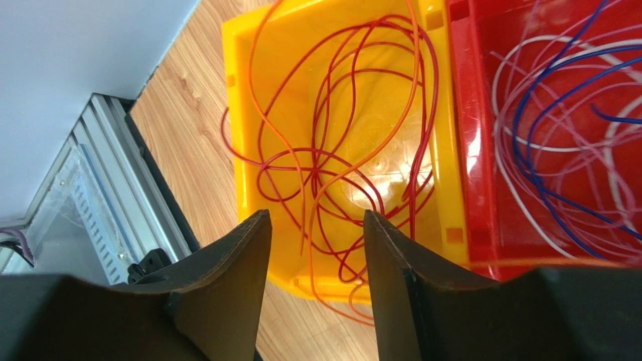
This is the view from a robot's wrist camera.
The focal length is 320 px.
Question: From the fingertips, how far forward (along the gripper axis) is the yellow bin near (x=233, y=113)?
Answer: 0.065 m

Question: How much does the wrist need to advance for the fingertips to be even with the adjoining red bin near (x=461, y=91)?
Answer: 0.026 m

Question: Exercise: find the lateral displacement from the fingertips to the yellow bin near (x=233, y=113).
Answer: left 0.047 m

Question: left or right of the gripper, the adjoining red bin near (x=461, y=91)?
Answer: right

